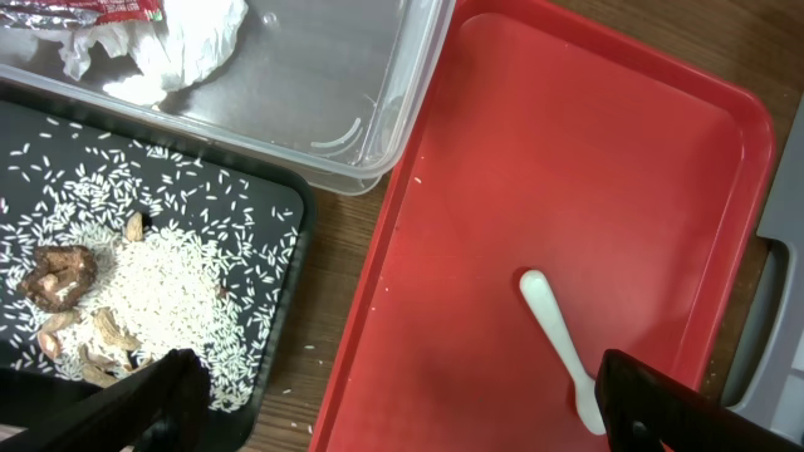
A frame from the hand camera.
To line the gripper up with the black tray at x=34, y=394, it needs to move 23 cm to the left.
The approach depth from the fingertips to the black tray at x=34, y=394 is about 11 cm.
